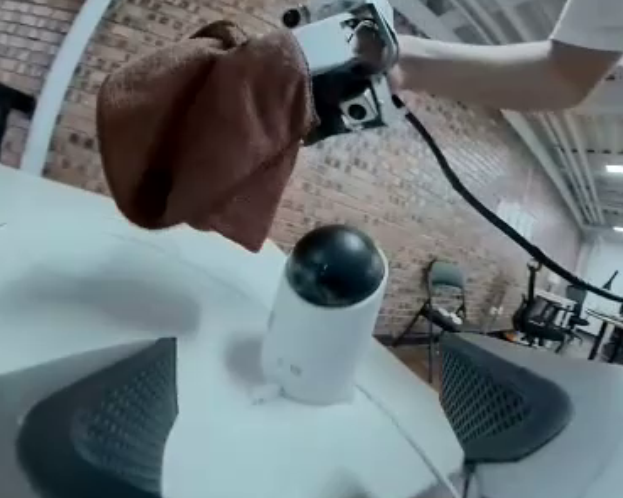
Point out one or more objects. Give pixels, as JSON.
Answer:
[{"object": "brown cloth", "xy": [203, 137]}]

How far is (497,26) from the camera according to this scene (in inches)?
45.94

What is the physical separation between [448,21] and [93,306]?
8.071ft

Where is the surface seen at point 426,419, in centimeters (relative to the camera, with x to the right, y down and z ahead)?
(9.7, 15.0, 19.2)

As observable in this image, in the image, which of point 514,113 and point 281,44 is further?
point 514,113

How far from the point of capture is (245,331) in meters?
0.230

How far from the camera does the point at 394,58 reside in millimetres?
170

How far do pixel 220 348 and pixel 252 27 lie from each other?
56.37 inches

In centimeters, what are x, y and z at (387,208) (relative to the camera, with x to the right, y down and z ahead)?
(49.6, -25.9, 160.3)

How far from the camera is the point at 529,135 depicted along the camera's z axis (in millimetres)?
2225

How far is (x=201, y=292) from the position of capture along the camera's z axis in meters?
0.264

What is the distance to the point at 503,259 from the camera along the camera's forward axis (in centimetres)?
249.9

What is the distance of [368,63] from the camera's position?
17.2 cm

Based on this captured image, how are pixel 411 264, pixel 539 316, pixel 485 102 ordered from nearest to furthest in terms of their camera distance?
pixel 485 102, pixel 411 264, pixel 539 316

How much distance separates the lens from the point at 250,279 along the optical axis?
1.168ft

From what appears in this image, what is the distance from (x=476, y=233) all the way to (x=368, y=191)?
4.435 ft

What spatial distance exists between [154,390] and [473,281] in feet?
9.088

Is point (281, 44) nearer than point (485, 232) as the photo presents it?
Yes
